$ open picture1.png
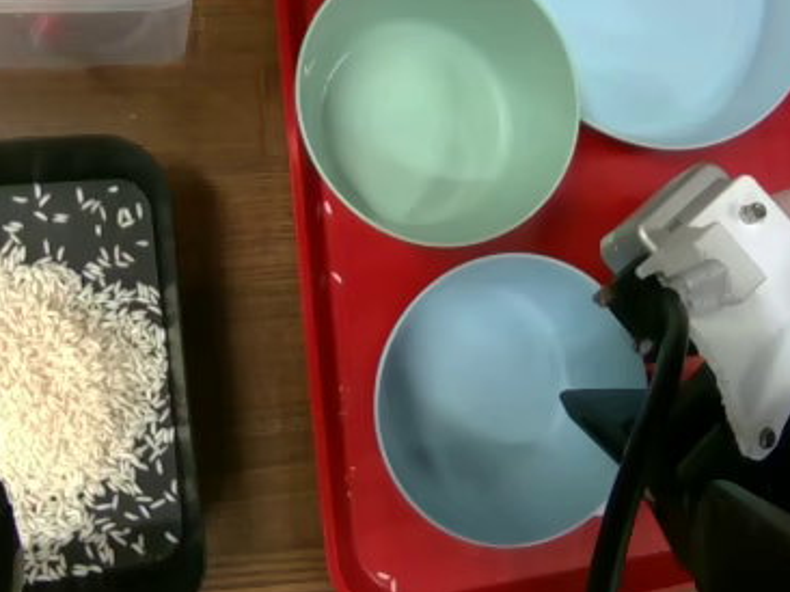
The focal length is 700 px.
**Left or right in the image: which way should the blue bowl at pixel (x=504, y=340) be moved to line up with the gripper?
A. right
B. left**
B

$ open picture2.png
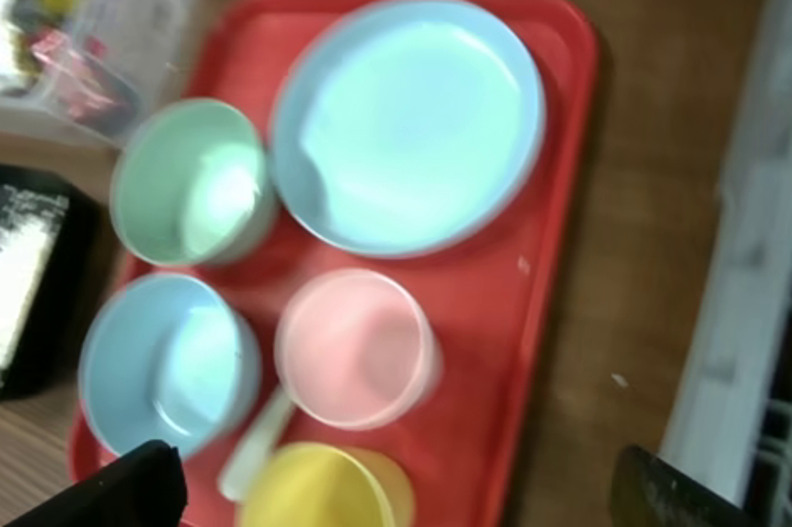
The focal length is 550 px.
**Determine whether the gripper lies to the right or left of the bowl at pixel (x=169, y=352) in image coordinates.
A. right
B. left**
A

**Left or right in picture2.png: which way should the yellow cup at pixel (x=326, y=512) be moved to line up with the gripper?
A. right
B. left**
A

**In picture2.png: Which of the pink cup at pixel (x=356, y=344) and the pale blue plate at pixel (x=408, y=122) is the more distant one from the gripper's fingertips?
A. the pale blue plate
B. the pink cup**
A

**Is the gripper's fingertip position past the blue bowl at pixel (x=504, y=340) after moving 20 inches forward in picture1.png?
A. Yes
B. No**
A

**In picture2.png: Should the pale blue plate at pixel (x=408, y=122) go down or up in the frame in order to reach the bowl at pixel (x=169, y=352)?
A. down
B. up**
A

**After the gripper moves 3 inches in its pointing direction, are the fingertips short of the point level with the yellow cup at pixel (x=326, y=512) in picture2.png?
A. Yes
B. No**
A

